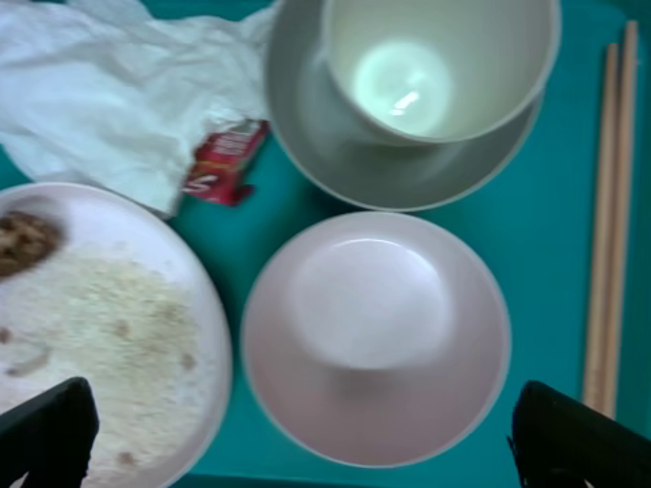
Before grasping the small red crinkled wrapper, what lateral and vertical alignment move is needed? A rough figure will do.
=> 42 millimetres left and 17 millimetres up
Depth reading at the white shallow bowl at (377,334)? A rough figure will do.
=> around 244 millimetres
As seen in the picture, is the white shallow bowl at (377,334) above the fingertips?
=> yes
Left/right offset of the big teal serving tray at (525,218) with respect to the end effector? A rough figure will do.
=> 119 millimetres right
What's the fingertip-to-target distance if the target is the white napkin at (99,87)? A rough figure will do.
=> around 173 millimetres
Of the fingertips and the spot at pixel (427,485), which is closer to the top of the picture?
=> the fingertips
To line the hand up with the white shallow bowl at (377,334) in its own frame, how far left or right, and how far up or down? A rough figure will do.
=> 41 millimetres right and 77 millimetres down
